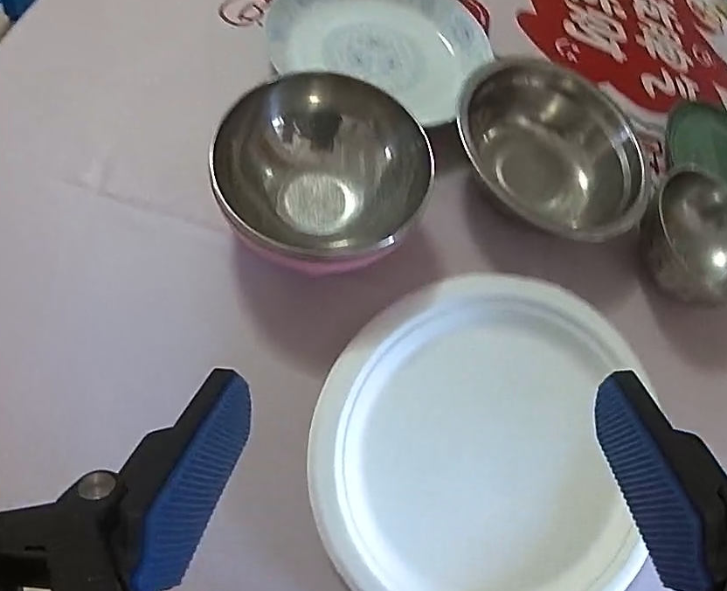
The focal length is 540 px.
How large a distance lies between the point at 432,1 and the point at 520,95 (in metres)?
0.126

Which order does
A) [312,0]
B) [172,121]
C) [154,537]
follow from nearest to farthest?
[154,537]
[172,121]
[312,0]

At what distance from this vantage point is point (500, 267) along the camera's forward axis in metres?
0.367

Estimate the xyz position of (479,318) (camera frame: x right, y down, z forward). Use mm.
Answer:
(76, 16, 348)

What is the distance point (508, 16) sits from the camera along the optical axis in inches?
18.45

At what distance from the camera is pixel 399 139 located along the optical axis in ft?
1.078

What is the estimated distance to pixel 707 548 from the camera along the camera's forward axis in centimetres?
6.6

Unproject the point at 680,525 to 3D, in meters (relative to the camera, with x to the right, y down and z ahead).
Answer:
(0.053, 0.041, 0.075)

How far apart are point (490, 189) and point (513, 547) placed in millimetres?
235

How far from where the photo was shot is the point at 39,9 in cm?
37.3

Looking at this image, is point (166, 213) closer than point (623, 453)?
No

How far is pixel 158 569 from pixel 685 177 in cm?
43.7

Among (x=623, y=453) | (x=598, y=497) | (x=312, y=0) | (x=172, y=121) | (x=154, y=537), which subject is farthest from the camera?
(x=312, y=0)

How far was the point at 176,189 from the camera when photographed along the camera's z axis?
0.343 m

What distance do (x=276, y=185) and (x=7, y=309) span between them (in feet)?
0.643

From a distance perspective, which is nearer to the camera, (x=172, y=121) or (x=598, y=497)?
(x=598, y=497)

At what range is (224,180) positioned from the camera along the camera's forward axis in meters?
0.291

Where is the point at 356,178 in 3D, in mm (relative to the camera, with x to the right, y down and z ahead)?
(-5, -73, 334)

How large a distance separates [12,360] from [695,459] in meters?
0.344

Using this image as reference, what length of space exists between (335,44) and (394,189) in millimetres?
174

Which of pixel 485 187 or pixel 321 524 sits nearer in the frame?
pixel 321 524

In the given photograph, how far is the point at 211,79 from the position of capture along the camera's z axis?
1.245 ft

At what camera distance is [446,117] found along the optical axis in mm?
401
